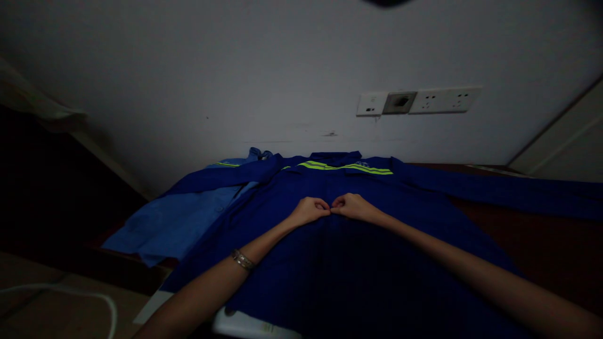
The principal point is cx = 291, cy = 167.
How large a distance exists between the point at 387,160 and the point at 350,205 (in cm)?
42.5

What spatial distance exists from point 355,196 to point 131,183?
172.4 cm

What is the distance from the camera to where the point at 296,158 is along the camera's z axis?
71.5 centimetres

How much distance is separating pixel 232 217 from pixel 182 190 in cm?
28.1

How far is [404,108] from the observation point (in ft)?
1.652

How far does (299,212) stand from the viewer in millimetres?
329

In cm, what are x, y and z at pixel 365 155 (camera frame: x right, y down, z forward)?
(32.4, -7.1, 64.1)

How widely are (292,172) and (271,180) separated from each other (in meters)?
0.096

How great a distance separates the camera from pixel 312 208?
1.123 feet

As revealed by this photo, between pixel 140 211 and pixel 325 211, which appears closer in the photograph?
pixel 325 211

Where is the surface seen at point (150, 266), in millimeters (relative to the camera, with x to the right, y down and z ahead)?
(-285, 261, 291)

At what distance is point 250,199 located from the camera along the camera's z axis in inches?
16.71

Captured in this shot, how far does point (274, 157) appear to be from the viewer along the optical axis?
26.84 inches

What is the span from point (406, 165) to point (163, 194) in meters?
0.917

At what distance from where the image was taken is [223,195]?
1.473ft

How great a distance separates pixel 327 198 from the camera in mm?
413

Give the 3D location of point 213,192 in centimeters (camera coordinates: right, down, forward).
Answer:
(-25.8, 11.0, 47.7)

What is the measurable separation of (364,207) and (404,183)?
26.8 cm

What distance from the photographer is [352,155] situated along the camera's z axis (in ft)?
2.105
